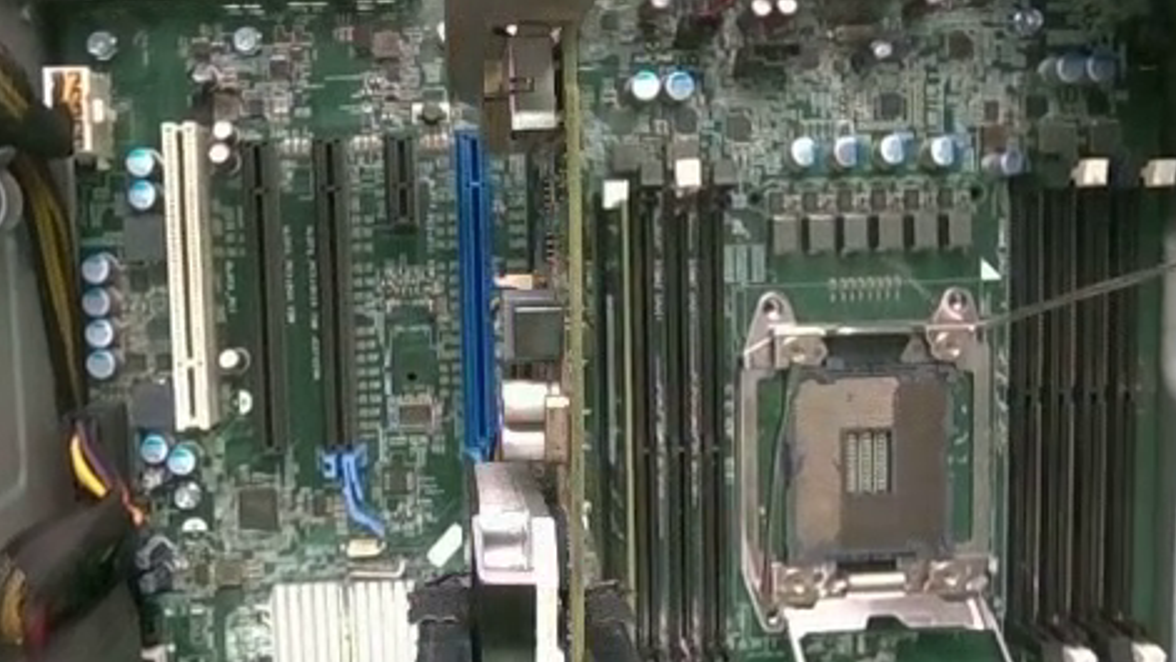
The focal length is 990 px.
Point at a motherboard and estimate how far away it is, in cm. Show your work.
Position in the image: (850, 161)
Opposite edges: (85, 306), (1155, 355)
Apparent span = √((1155 − 85)² + (355 − 306)²) = 1071 px
Actual span ≈ 31.9 cm
Distance = focal length × actual span / apparent span = 990 × 31.9 / 1071 = 29.5 cm
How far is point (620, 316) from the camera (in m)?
0.287
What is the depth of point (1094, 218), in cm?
28.9
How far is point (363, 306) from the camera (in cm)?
29.0
